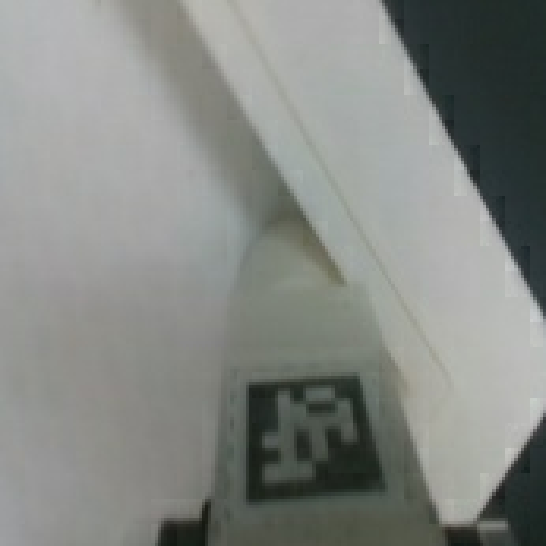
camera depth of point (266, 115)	104 millimeters
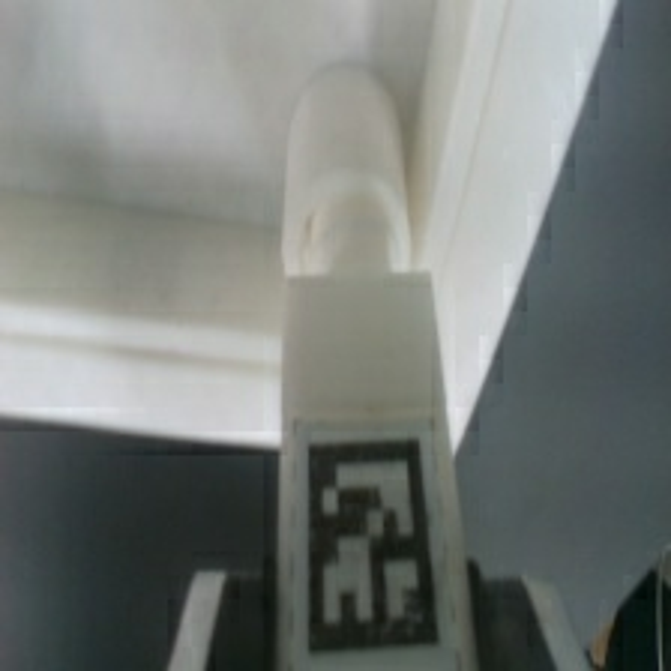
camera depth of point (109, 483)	218 millimeters
